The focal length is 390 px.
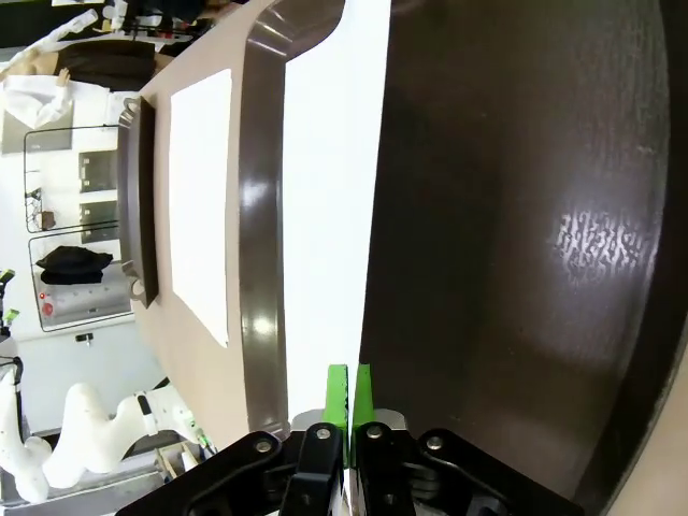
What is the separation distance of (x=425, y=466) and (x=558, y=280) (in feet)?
0.294

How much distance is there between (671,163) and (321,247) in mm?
202

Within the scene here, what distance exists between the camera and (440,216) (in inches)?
6.98

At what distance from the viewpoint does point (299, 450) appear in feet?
0.329

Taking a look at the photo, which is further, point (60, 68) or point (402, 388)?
point (60, 68)

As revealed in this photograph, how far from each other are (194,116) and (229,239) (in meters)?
0.176

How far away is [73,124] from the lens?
290.5 cm

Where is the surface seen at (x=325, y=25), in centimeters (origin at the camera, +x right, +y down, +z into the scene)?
(-1.3, -15.3, 21.5)

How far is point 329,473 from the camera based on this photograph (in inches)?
3.46

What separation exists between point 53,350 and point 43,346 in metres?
0.128

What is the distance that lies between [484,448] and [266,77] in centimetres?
27.7

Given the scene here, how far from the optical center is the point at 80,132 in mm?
2991

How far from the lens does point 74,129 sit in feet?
9.631

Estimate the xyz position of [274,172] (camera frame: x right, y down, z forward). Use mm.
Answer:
(-52, -69, 279)

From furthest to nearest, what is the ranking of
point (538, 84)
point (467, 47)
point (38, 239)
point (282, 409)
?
point (38, 239), point (282, 409), point (467, 47), point (538, 84)

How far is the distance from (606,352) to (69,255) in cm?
413.6

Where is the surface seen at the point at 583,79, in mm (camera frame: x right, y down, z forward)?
(89, -70, 114)

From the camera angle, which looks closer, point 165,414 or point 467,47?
point 467,47

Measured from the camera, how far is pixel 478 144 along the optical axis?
0.510ft

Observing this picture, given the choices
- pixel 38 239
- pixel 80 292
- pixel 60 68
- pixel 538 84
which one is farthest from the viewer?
pixel 80 292

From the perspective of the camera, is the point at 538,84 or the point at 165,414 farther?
the point at 165,414

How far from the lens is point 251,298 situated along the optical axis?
11.95 inches

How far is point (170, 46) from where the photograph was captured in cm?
218.7
